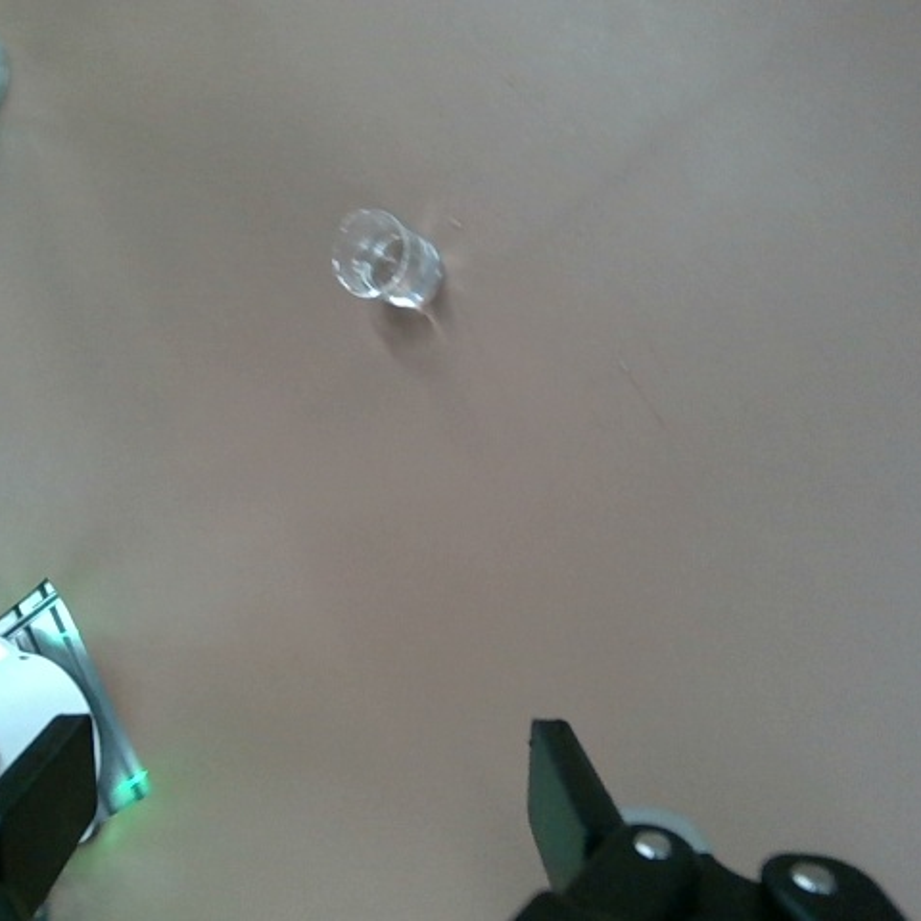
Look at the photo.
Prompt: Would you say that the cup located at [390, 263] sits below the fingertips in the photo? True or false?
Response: false

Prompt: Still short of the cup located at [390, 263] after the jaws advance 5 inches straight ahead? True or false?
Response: true

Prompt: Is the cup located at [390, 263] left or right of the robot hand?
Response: right

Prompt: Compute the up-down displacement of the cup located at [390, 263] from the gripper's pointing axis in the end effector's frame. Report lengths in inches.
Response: 5.9 inches up

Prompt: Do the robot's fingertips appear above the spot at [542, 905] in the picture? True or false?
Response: true

